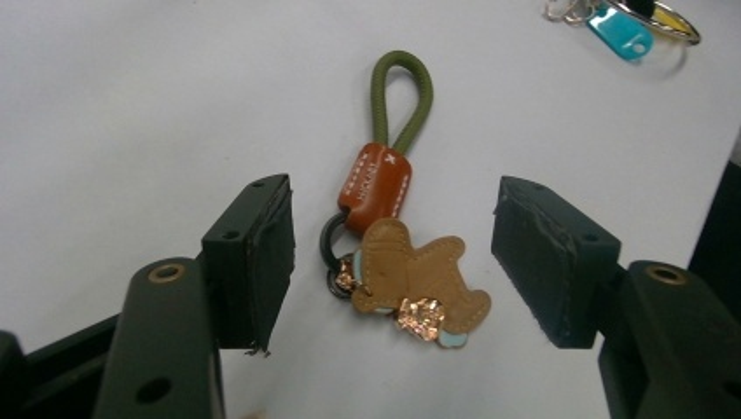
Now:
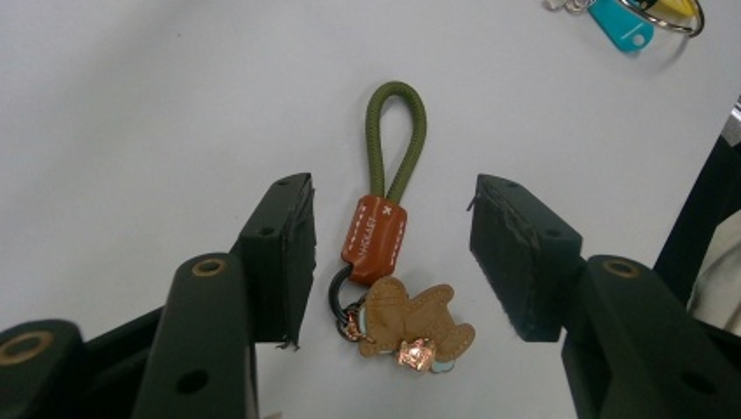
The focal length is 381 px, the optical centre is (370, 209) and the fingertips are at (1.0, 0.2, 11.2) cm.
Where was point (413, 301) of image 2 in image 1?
[418, 250]
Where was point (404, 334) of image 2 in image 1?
[407, 289]
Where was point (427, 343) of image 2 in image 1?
[434, 304]
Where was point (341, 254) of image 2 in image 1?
[338, 199]
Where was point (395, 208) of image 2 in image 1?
[400, 159]
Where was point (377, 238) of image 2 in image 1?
[378, 184]
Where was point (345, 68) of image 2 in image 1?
[351, 41]
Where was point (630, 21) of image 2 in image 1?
[629, 31]
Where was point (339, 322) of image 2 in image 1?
[331, 272]
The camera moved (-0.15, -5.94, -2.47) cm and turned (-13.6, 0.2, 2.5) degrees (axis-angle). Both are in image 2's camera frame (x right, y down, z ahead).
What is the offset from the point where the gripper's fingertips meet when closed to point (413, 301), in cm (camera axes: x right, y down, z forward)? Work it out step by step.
In image 1: (418, 250)
Lens distortion: small
Corrected for the turn = (418, 250) rotated by (13.6, -0.2, -2.5) degrees = (417, 157)
Parallax in y = 157 − 301 = -144 px
Pixels from centre = 157 − 209 = -52 px
Depth = (focal length × move down − pixels from centre × move ahead) ÷ parallax = (381 × (-5.94) − (-52) × (-2.47)) ÷ (-144) = (-2263.14 − 128.44) ÷ (-144) = -2391.58 ÷ (-144) = 16.6 cm
Right of the camera = (x − centre x) × depth ÷ focal length = (413 − 370) × 16.6 ÷ 381 = 1.9 cm
Down from the camera = (y − centre y) × depth ÷ focal length = (301 − 209) × 16.6 ÷ 381 = 4.0 cm
Offset = (right, down, depth) − fingertips = (1.9, 4.0, 16.6) − (1.0, 0.2, 11.2) = (0.9, 3.8, 5.4) cm
Is that point where the fingertips would close? no
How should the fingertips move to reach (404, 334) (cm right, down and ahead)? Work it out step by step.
In image 1: (407, 289)
Lens distortion: small
Corrected for the turn = (407, 289) rotated by (13.6, -0.2, -2.5) degrees = (406, 196)
Parallax in y = 196 − 334 = -138 px
Pixels from centre = 196 − 209 = -13 px
Depth = (focal length × move down − pixels from centre × move ahead) ÷ parallax = (381 × (-5.94) − (-13) × (-2.47)) ÷ (-138) = (-2263.14 − 32.11) ÷ (-138) = -2295.25 ÷ (-138) = 16.6 cm
Right of the camera = (x − centre x) × depth ÷ focal length = (404 − 370) × 16.6 ÷ 381 = 1.5 cm
Down from the camera = (y − centre y) × depth ÷ focal length = (334 − 209) × 16.6 ÷ 381 = 5.4 cm
Offset = (right, down, depth) − fingertips = (1.5, 5.4, 16.6) − (1.0, 0.2, 11.2) = (0.5, 5.2, 5.4) cm
Is that point where the fingertips would close? no
